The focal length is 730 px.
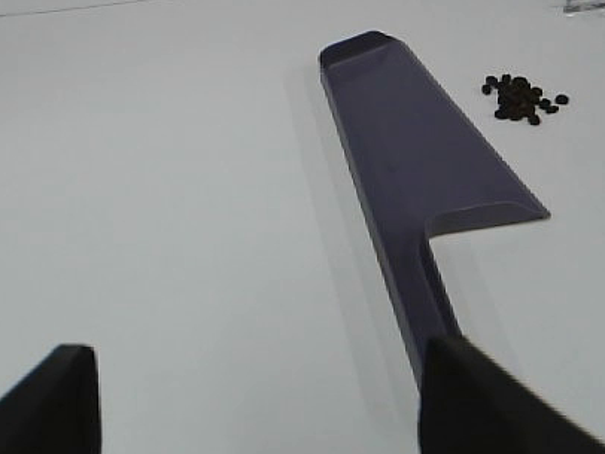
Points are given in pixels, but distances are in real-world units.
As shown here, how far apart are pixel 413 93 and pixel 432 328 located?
219 mm

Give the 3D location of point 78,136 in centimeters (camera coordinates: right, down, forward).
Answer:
(-17.4, -7.1, 56.1)

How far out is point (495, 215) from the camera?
491 mm

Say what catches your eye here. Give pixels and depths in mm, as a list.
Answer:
- beans (523, 98): 573 mm

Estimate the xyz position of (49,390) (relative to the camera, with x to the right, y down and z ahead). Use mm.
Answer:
(-33, 22, 97)

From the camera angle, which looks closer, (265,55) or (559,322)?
(559,322)

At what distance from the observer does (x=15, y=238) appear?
494 millimetres

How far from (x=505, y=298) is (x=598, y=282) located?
56 millimetres

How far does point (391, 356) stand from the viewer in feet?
1.388

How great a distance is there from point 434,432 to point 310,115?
0.469 metres

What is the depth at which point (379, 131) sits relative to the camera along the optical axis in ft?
1.816

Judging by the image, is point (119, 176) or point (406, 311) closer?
point (406, 311)

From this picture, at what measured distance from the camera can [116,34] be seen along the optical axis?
0.651m

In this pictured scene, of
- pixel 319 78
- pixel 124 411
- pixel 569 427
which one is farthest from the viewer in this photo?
pixel 319 78

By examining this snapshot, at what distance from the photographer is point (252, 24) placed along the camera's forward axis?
2.143ft

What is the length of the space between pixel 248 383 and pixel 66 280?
14.3 centimetres

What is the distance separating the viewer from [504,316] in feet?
1.441

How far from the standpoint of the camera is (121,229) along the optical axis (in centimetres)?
49.5
